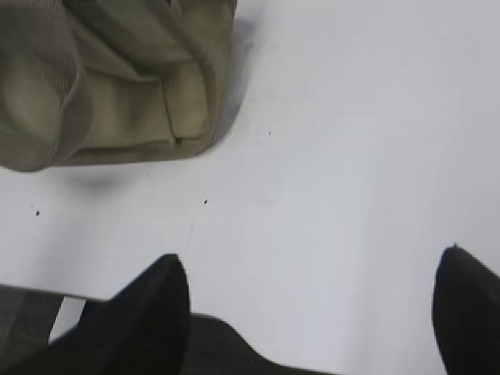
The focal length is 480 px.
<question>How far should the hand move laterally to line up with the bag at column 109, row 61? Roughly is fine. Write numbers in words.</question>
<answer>left: five inches</answer>
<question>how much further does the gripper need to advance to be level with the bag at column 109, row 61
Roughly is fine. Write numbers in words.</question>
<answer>nine inches</answer>
